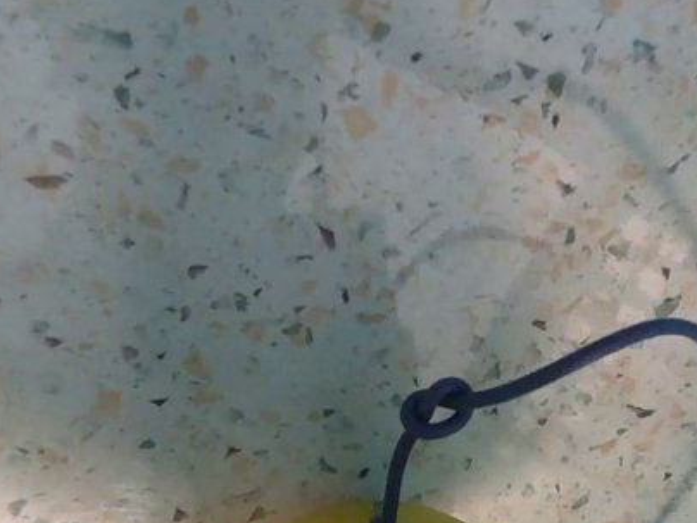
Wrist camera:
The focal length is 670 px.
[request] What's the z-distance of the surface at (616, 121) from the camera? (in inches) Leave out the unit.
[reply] 3.3
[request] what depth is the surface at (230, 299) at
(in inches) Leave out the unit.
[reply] 3.2
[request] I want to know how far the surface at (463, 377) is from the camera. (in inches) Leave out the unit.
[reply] 3.6
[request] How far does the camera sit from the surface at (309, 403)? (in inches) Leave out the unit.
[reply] 3.4
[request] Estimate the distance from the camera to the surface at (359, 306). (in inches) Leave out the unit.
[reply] 3.3
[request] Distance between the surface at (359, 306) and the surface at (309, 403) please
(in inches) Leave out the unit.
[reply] 0.6
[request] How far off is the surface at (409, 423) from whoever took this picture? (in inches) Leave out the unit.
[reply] 3.5
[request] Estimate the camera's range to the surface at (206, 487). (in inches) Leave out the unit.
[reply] 3.4
